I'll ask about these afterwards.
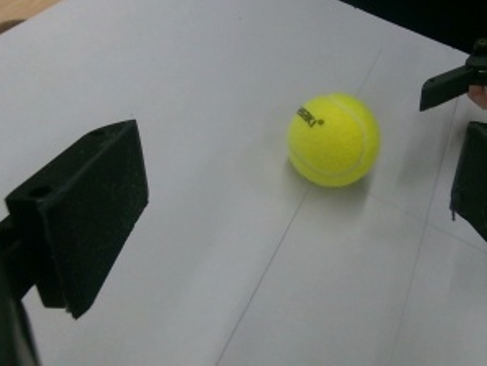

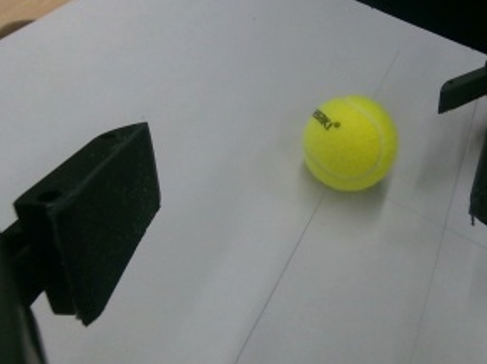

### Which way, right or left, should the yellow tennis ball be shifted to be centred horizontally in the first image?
left

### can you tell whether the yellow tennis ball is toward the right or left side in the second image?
right

